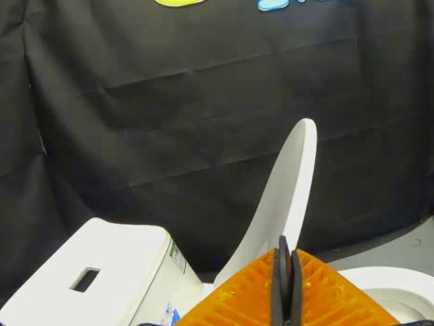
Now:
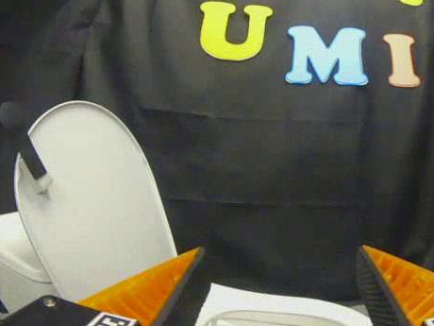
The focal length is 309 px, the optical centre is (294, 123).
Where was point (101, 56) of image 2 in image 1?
[46, 49]
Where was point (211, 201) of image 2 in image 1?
[221, 163]
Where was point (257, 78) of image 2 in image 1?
[226, 15]
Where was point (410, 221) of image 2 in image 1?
[431, 133]
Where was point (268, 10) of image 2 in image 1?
out of view
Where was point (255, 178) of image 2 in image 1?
[258, 125]
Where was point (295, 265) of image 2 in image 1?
[328, 206]
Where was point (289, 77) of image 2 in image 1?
[262, 4]
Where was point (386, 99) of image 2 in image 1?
[376, 6]
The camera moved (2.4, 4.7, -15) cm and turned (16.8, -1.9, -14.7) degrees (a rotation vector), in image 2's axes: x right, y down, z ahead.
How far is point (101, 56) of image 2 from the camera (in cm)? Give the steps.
Match in image 1: (46, 49)
Lens distortion: too large to triangulate
Depth: about 110.5 cm
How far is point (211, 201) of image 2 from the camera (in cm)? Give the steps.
Match in image 1: (221, 163)
Lens distortion: too large to triangulate
Depth: about 115.7 cm
